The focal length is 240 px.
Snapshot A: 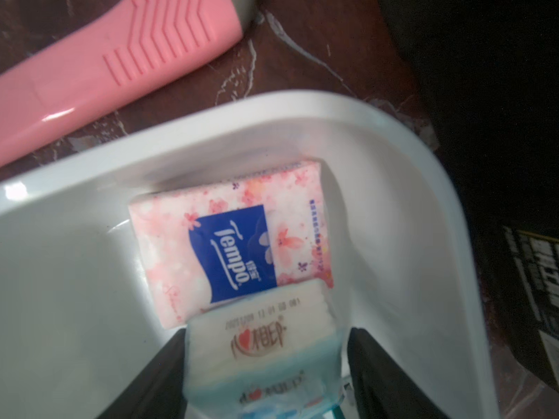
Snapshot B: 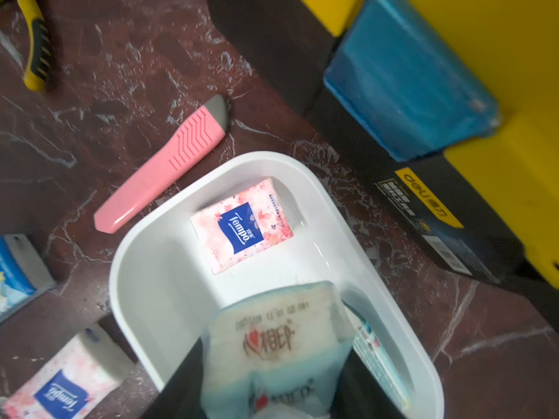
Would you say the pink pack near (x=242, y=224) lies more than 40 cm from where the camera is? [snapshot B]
nope
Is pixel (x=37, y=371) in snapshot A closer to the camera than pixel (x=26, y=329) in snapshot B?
yep
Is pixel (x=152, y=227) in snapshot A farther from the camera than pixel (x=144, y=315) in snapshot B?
nope
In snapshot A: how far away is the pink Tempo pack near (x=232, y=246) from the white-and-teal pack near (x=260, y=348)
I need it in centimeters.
3.4 cm
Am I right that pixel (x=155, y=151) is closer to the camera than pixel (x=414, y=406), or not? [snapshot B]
nope
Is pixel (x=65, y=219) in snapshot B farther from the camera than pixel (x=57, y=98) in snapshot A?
yep
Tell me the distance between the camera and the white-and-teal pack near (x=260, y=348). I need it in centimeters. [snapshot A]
7.9 cm
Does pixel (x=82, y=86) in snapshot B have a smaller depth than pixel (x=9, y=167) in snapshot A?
nope
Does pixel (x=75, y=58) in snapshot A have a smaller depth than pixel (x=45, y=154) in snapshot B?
yep
